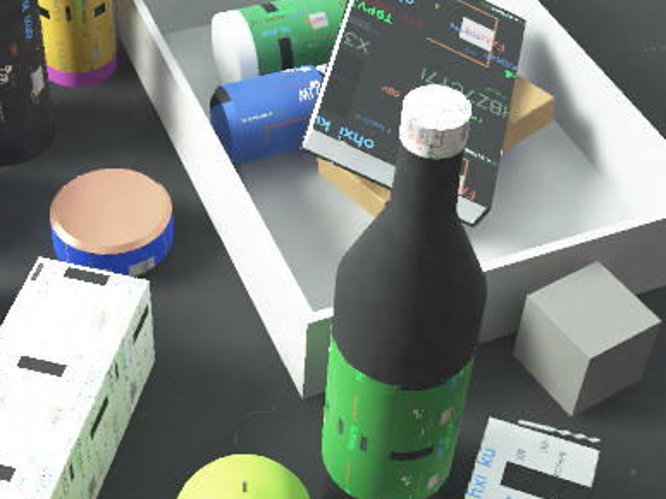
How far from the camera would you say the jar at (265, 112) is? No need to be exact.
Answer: ~918 millimeters.
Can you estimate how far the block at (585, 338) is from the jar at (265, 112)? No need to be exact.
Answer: ~290 millimeters.
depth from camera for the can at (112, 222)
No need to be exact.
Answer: ~861 millimeters.
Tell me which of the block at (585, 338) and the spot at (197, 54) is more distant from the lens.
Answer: The spot at (197, 54).
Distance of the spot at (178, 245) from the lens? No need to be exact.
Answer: ~898 millimeters.
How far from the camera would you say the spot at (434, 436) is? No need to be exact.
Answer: ~674 millimeters.
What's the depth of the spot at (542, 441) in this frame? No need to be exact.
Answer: ~759 millimeters.
